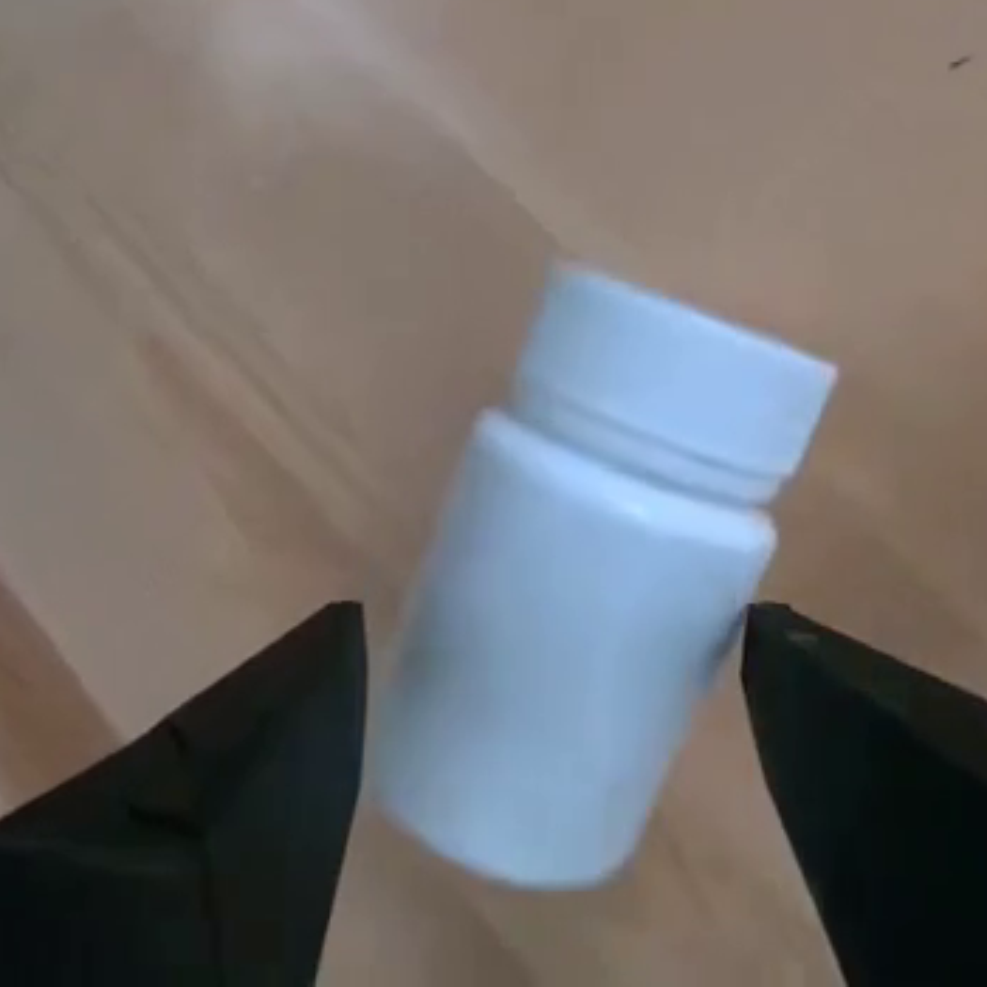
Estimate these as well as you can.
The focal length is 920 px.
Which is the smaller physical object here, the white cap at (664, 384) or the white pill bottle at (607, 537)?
white cap
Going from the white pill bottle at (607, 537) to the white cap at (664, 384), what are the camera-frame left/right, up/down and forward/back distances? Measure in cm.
0.6 right, then 1.6 up, then 0.1 back
